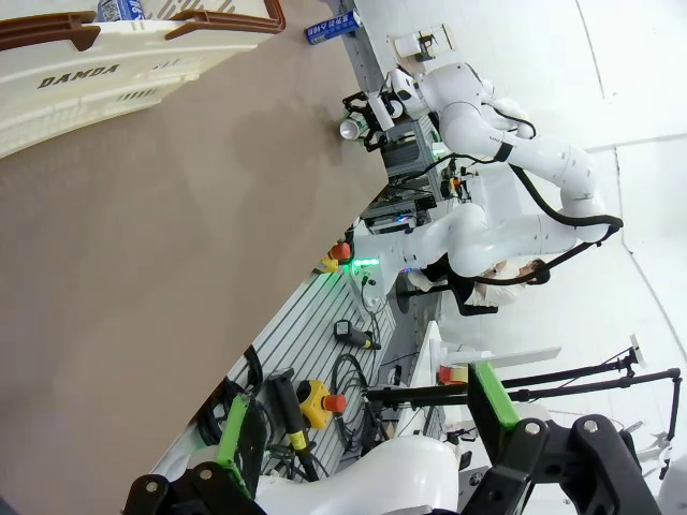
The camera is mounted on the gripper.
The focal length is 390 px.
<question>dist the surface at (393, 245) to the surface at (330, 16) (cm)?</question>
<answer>Approximately 77.5 cm.</answer>
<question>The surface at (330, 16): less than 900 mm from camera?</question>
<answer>No.</answer>
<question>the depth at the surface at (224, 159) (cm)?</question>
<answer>Approximately 55.5 cm.</answer>
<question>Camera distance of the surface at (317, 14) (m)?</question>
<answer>Approximately 0.984 m.</answer>
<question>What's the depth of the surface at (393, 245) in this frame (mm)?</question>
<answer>Approximately 1128 mm.</answer>
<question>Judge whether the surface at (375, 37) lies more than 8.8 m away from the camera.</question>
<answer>No.</answer>
